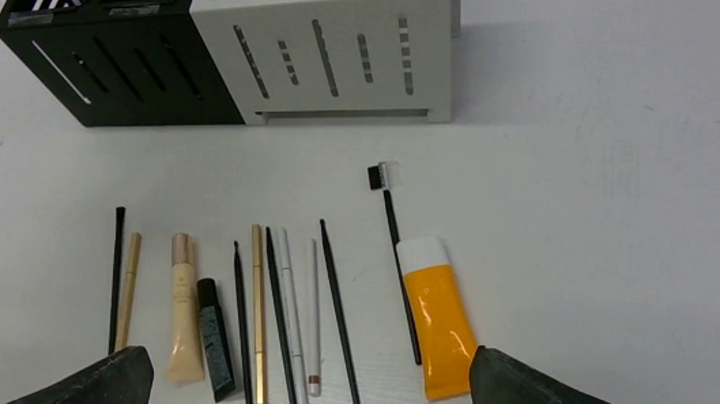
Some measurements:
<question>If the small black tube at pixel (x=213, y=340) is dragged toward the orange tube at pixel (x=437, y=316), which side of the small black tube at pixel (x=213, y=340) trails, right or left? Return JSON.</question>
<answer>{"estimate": "left"}</answer>
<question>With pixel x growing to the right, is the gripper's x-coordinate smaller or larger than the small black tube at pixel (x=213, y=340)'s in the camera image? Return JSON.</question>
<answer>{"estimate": "larger"}</answer>
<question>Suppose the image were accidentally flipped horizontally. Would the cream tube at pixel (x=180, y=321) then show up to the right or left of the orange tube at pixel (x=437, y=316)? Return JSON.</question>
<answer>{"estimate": "right"}</answer>
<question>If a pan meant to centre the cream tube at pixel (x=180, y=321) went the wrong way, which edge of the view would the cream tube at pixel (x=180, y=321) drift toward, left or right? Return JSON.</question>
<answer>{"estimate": "left"}</answer>
